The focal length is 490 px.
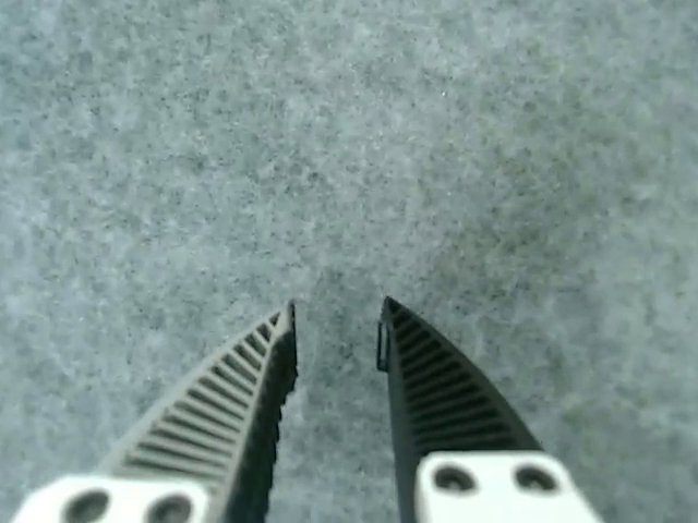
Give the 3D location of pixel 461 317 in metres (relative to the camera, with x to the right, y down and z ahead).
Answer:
(0.033, 0.016, 0.145)

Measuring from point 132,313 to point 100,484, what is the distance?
75 mm

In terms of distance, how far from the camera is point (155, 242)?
141mm

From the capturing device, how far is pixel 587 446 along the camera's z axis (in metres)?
0.146

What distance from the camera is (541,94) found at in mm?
148

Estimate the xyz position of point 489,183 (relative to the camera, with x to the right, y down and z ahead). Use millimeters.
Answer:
(41, -24, 146)

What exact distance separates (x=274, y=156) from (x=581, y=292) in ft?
0.327

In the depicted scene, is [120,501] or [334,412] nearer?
[120,501]

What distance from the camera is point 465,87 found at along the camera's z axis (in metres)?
0.147

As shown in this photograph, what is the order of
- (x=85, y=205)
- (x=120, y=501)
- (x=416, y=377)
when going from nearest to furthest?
(x=120, y=501), (x=416, y=377), (x=85, y=205)

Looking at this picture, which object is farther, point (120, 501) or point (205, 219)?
point (205, 219)

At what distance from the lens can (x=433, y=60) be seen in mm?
146

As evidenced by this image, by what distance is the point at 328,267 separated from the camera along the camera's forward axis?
5.66 inches

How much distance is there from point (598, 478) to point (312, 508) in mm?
85

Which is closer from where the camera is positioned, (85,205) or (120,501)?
(120,501)

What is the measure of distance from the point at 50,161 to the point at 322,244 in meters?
0.080

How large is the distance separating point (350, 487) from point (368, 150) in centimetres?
9.8

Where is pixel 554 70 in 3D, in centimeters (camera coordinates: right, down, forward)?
(6.1, -5.8, 14.8)

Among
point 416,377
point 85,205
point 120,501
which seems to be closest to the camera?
point 120,501

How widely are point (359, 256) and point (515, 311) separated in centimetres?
4.9

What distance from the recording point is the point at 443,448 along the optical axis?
80 mm

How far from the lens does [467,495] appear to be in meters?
0.068

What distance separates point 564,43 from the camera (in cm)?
14.8
